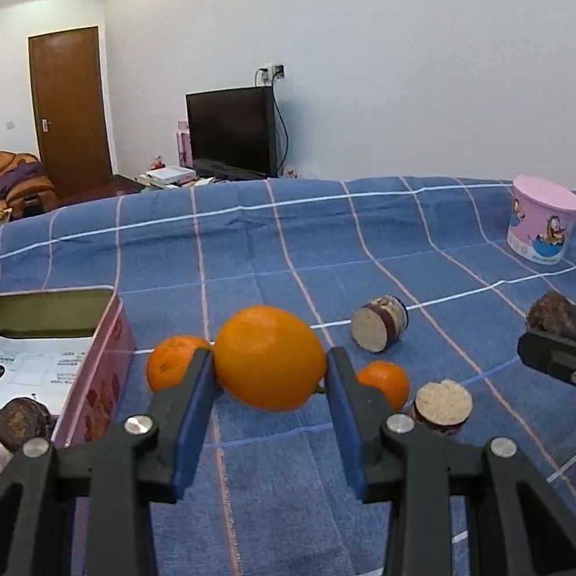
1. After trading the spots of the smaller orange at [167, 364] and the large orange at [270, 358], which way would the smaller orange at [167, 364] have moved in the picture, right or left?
right
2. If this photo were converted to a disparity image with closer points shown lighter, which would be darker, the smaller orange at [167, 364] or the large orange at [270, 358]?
the smaller orange
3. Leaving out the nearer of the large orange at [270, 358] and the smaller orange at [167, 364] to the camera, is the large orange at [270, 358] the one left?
no
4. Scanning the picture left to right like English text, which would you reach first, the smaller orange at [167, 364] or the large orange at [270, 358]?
the smaller orange
